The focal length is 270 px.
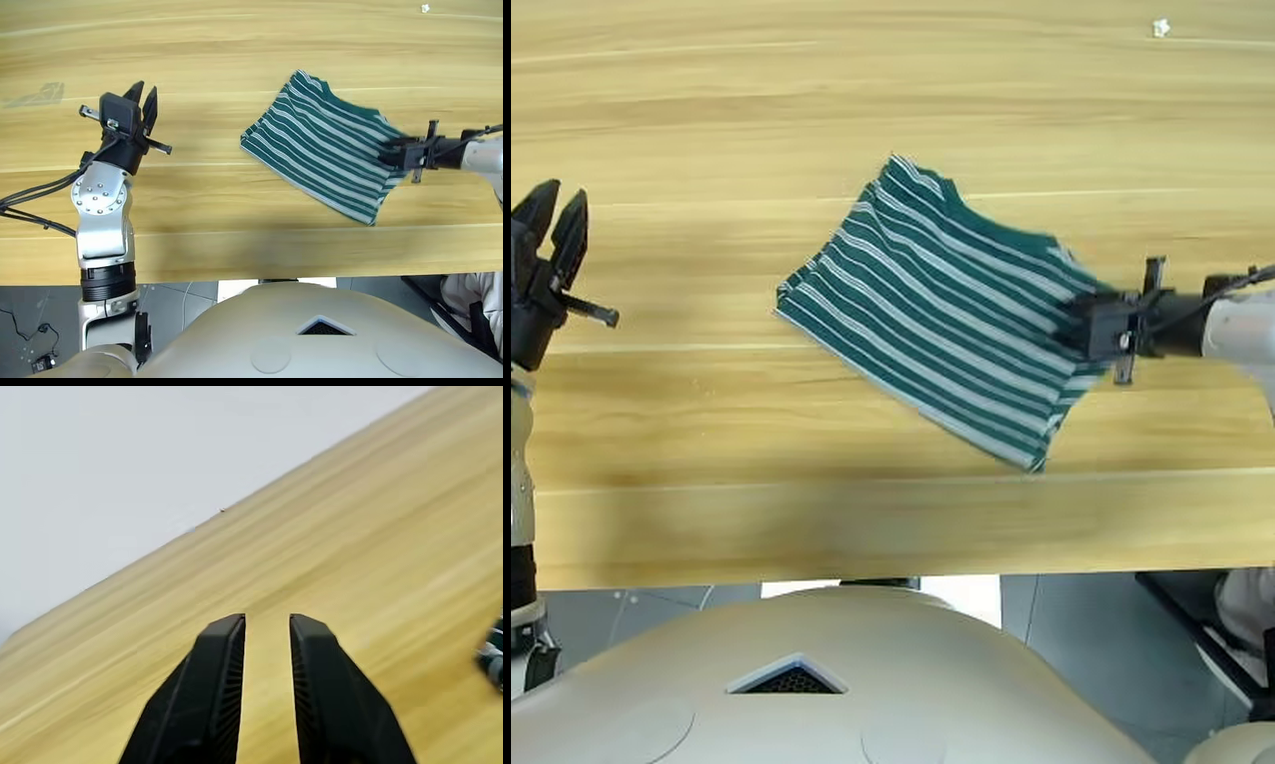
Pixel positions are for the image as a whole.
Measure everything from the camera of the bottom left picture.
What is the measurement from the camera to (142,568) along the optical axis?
0.683m

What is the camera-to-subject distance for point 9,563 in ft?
2.210

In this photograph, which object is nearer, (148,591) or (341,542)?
(341,542)

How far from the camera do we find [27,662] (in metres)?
0.511

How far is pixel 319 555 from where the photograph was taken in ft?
1.234

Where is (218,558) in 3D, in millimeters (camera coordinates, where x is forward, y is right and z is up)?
(528, -63, 30)

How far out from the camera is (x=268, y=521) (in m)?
0.574

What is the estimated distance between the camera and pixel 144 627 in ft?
1.408

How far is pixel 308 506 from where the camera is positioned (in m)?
0.545

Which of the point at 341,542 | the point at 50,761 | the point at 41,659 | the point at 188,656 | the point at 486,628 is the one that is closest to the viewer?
the point at 188,656

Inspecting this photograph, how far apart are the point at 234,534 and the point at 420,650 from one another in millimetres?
456

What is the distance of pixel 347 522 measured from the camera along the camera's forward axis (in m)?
0.419

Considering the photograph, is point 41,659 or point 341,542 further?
point 41,659

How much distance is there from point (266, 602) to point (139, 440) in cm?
52.5

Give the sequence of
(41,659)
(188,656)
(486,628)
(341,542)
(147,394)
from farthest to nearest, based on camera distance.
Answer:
(147,394)
(41,659)
(341,542)
(486,628)
(188,656)

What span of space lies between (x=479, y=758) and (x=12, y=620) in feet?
3.148

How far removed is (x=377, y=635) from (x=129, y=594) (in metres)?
0.496

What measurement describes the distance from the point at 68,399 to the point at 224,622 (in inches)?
28.02

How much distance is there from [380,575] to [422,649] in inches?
4.10

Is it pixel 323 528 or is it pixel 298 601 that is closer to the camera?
pixel 298 601

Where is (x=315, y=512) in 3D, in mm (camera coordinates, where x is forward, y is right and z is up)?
(503, 116, 112)

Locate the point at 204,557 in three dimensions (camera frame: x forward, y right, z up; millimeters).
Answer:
(567, -97, 35)

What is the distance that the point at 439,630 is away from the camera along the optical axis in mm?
205
